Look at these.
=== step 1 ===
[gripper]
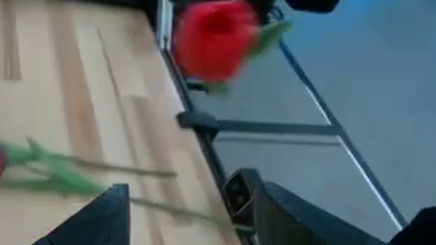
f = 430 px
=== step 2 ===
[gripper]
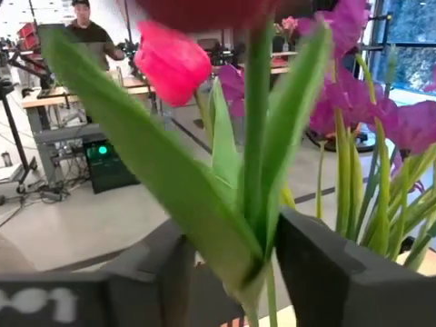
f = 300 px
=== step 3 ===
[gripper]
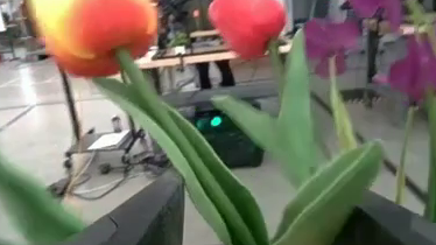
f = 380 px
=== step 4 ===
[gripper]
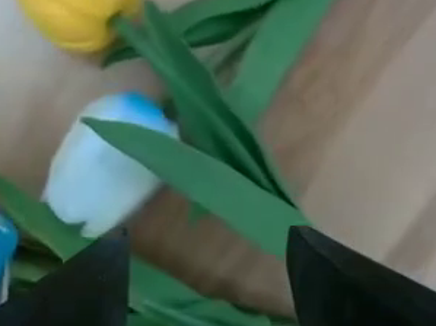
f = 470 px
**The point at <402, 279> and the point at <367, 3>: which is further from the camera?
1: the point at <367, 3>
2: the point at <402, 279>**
1

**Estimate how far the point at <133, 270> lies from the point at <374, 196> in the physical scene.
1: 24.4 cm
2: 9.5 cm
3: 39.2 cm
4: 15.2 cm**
2

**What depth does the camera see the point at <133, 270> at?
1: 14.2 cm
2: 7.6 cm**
1

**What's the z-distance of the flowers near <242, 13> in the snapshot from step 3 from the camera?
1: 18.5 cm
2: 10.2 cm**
1

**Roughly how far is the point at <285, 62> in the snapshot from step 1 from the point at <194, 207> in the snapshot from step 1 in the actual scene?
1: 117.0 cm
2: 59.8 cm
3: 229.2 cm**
3

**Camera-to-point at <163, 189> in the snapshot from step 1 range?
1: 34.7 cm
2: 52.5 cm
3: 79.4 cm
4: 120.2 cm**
2

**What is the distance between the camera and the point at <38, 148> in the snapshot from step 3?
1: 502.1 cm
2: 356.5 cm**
2

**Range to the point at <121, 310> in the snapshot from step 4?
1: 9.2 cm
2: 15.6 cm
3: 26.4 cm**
1

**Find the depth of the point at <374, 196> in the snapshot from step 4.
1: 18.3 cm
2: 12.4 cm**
1

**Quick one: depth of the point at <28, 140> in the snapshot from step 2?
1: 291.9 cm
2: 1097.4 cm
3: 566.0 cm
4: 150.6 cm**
1

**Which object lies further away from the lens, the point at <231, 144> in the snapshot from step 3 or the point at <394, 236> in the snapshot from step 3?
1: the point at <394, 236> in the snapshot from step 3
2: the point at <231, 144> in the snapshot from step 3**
2

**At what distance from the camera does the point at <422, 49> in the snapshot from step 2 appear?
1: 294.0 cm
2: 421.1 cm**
2

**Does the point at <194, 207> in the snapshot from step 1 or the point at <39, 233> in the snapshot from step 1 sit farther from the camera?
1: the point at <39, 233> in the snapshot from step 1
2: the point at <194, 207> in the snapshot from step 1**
2

